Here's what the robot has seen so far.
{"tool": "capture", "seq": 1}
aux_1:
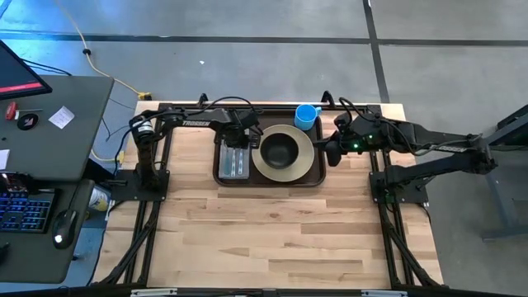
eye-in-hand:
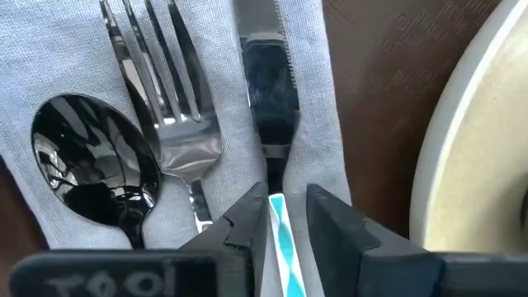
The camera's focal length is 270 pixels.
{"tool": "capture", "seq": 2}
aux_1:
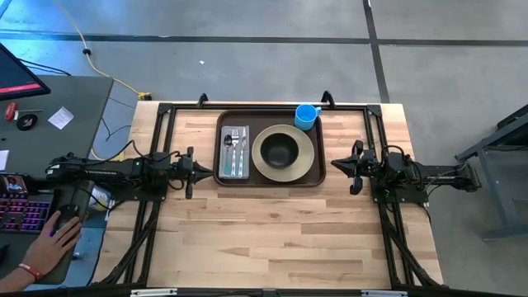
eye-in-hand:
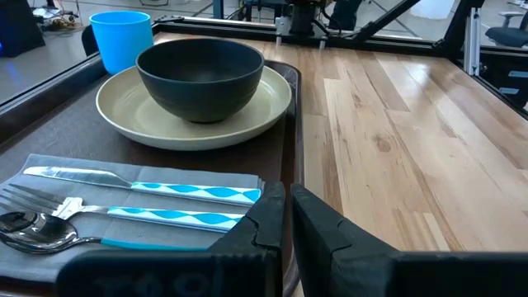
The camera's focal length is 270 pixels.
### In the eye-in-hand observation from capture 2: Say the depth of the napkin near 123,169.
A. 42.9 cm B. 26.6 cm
B

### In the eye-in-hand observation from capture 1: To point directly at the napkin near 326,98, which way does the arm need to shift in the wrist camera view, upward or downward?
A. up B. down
A

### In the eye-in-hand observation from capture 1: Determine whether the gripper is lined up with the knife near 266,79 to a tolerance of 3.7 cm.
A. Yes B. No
B

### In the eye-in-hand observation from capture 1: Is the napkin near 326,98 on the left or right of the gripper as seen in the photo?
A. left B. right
B

